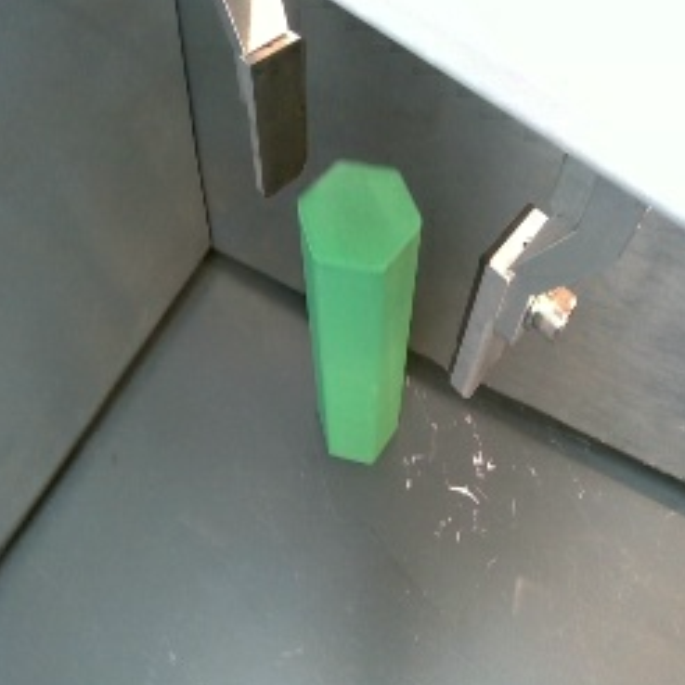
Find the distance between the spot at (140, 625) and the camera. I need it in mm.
181
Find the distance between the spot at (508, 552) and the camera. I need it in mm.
190
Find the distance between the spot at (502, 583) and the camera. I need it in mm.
184
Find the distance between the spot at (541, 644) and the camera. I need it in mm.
174
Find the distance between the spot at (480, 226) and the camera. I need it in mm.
211
